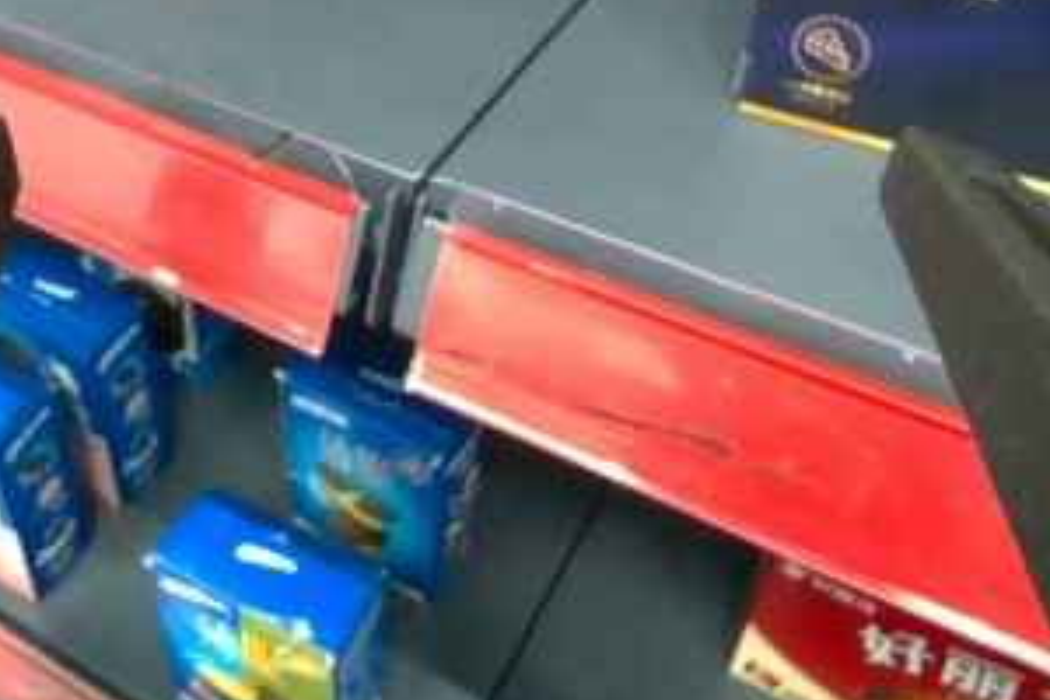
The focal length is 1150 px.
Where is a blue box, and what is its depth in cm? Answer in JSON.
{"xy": [267, 596], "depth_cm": 51.2}
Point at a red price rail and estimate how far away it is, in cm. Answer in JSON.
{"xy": [656, 306], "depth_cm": 25.2}
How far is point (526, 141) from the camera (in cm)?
28.6
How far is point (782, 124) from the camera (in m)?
0.294
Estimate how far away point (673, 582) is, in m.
0.643
